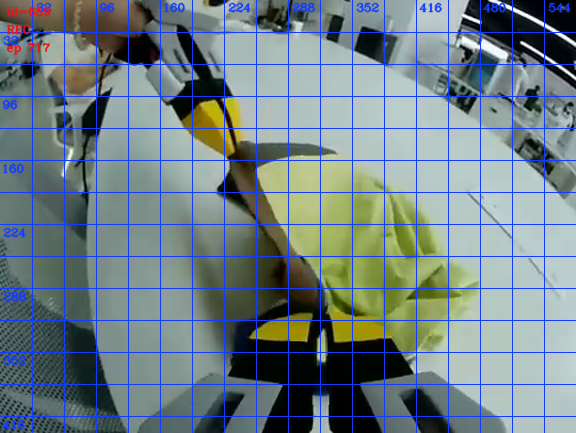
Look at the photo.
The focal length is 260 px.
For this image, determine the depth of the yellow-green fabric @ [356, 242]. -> 25.7 cm
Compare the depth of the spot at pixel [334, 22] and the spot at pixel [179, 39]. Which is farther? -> the spot at pixel [334, 22]
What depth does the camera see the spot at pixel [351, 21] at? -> 247.1 cm
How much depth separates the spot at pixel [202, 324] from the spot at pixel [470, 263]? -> 8.4 cm
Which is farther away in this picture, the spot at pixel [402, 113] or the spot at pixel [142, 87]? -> the spot at pixel [402, 113]
